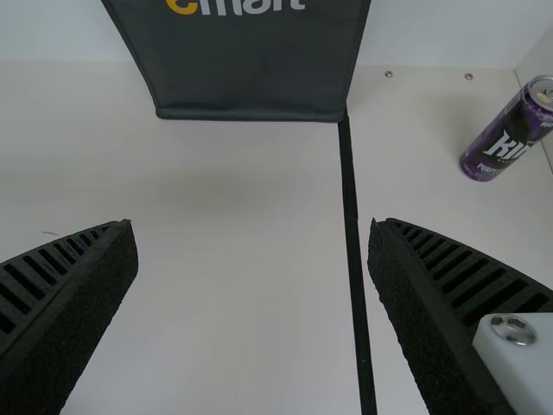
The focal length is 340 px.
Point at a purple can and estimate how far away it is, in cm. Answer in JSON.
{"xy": [508, 136], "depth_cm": 41.4}
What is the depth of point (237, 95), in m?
0.499
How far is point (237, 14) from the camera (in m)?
0.382
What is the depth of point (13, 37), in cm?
55.0
